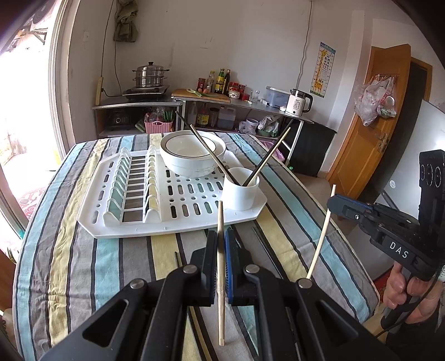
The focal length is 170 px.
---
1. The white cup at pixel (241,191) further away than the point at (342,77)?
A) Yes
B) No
B)
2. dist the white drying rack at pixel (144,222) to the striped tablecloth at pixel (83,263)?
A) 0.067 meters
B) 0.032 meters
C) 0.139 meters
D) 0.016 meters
C)
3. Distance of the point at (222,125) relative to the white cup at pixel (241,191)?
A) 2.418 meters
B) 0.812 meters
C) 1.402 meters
C)
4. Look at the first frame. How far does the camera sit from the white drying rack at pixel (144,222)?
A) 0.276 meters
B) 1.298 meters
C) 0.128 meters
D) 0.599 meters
A)
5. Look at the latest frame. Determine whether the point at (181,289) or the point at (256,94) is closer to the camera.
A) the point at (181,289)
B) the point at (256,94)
A)
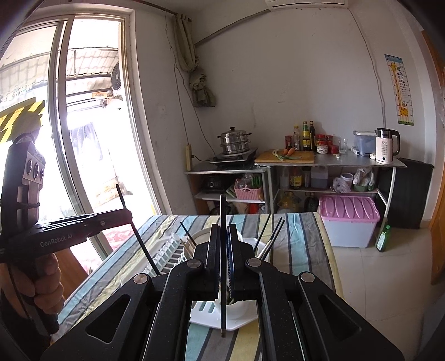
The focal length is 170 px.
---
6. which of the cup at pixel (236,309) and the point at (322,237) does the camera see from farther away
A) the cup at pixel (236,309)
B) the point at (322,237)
B)
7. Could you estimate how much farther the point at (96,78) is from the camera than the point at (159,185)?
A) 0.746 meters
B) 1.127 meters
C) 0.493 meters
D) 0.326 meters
C)
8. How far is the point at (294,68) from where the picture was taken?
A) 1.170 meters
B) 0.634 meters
A)
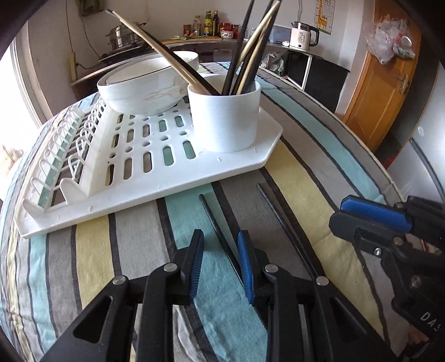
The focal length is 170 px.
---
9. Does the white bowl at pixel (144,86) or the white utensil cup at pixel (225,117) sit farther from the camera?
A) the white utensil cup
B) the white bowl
B)
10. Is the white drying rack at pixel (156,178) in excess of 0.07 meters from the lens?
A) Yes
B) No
A)
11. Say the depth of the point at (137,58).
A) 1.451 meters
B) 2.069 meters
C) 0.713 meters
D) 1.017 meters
C)
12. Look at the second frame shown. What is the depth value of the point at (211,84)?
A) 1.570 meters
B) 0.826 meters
A)
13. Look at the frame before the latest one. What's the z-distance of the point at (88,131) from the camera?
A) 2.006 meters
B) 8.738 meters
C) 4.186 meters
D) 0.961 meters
A)
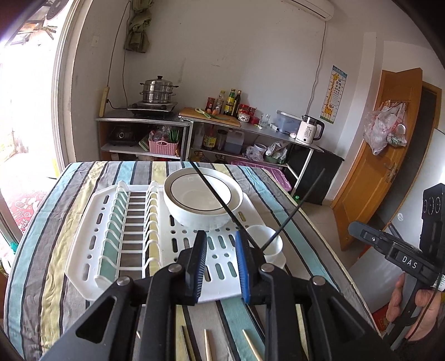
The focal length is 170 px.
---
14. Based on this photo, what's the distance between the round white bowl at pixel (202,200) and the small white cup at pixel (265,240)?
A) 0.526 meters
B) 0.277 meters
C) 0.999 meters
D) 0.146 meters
D)
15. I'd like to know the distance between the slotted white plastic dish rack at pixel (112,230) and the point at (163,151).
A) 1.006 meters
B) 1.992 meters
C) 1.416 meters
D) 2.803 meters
A)
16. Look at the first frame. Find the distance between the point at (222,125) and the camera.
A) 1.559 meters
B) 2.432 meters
A)
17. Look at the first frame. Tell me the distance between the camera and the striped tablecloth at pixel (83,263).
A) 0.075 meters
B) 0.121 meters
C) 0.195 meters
C)
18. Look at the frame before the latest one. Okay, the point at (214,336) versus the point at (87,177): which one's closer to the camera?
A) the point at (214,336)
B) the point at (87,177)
A)
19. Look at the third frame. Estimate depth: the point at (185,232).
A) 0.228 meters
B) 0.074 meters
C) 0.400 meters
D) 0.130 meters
D)
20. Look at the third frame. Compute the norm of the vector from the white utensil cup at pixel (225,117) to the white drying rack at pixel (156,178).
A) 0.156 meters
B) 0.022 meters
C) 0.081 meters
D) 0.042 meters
C)
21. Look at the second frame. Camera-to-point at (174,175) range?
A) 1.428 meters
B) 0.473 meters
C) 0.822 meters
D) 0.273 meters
A)
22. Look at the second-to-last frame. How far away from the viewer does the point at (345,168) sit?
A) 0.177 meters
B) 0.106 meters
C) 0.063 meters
A)
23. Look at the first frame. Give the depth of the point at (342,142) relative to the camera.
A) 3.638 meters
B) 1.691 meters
B)
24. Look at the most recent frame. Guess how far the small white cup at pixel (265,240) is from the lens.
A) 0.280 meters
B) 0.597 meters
A)
